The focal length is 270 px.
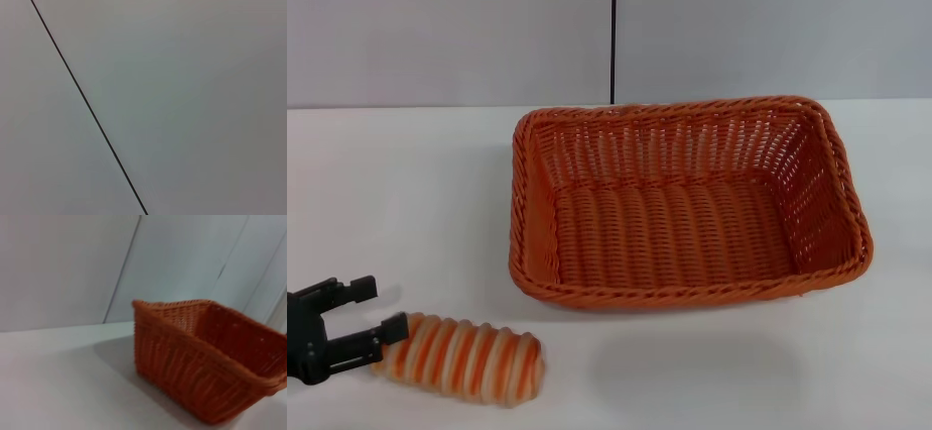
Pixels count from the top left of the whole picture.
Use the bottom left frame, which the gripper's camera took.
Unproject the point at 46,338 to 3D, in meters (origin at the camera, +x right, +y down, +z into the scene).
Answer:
(-0.130, 0.020, 0.378)

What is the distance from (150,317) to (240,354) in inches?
10.64

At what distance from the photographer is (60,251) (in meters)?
0.35

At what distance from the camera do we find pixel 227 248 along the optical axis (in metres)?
0.69

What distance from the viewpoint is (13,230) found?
0.974ft

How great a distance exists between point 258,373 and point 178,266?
0.849 ft

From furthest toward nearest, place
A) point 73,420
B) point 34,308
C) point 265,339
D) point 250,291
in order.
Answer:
point 250,291 → point 265,339 → point 34,308 → point 73,420

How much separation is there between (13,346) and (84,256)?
0.498ft

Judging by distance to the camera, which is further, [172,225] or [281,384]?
[172,225]

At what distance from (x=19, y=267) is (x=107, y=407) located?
192 mm

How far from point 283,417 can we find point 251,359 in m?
0.12

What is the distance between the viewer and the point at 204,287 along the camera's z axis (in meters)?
0.72

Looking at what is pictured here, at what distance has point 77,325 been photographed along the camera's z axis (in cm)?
44.7

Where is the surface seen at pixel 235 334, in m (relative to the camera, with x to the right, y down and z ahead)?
(0.180, 0.019, 0.520)

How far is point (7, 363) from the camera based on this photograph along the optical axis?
0.30m

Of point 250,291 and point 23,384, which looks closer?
point 23,384

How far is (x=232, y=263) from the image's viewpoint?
76.3 centimetres

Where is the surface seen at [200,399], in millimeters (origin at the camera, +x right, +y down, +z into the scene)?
(68, 86, 312)

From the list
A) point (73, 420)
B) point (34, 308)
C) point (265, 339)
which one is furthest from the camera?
point (265, 339)

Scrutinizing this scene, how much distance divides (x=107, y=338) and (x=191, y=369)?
185 mm

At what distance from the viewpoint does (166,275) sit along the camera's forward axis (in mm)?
557

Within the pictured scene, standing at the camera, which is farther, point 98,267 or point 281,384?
point 98,267

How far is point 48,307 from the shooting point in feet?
1.26
